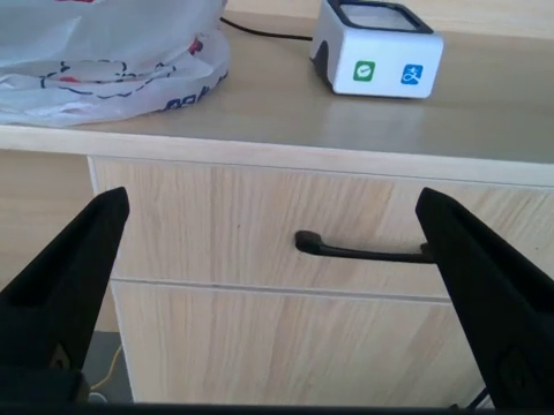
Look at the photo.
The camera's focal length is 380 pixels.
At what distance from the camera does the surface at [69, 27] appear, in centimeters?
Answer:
20 cm
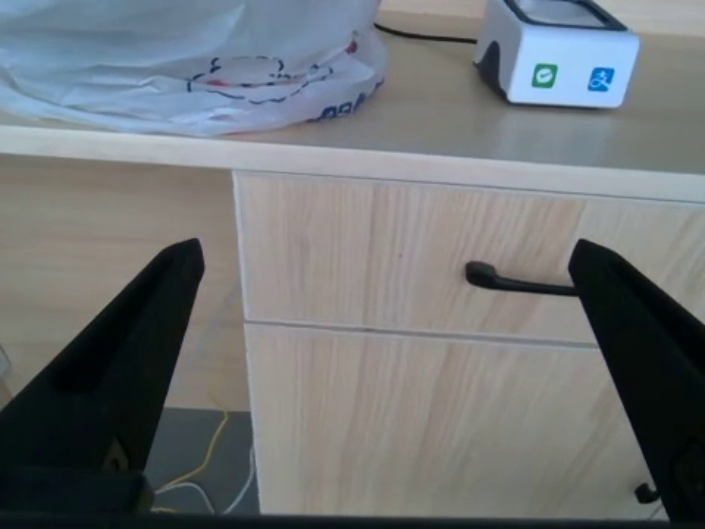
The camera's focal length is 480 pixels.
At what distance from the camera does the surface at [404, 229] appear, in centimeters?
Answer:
33 cm
